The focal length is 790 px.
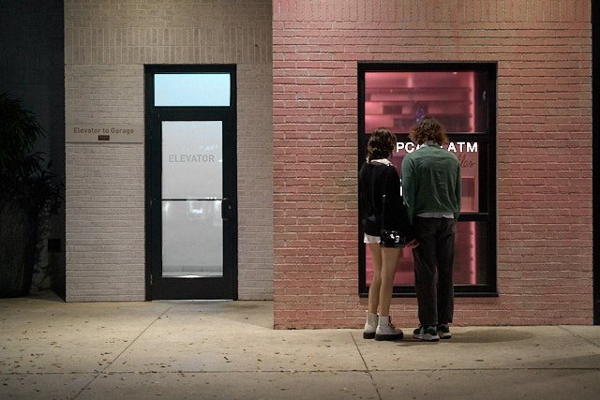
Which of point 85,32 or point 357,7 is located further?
point 85,32

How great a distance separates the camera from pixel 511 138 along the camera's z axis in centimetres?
800

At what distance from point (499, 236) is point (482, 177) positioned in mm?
640

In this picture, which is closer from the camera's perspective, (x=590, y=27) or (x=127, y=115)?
(x=590, y=27)

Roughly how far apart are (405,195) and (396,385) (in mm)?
2099

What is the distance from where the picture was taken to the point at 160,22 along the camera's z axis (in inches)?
401

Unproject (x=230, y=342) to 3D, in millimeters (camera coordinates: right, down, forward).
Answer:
(-653, 1331, 7359)

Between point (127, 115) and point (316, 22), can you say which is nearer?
point (316, 22)

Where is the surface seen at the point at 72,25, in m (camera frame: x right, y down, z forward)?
(-2.95, -2.26, 10.22)

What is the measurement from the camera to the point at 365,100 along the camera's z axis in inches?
320

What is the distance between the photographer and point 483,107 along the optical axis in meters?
8.19

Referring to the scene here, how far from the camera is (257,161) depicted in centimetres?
1026

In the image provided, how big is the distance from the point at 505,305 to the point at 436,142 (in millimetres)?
1944

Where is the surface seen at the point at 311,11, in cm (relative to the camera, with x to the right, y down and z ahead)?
(12, -190, 794)

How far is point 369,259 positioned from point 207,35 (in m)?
3.95

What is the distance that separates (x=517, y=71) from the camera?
802 cm

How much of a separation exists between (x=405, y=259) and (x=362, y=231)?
23.0 inches

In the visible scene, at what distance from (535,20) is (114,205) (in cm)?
562

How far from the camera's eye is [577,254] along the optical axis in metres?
8.02

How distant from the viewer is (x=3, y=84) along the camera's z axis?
1130 cm

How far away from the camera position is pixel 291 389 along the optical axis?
18.2 feet
